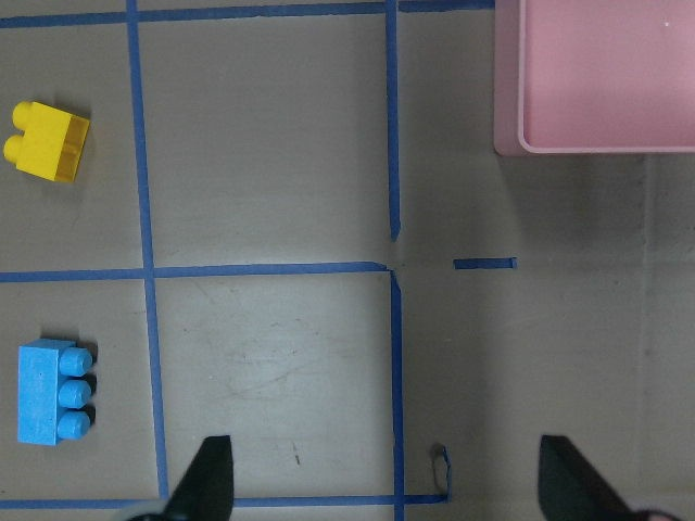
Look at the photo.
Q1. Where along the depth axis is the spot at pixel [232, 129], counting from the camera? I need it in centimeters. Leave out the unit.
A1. 47.7

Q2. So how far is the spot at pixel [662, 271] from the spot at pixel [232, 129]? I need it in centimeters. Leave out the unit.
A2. 43.3

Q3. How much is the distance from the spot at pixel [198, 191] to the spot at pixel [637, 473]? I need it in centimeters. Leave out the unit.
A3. 51.7

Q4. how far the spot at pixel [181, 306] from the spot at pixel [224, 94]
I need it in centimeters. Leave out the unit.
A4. 20.8

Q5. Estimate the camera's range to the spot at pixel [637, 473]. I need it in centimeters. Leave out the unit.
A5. 50.3

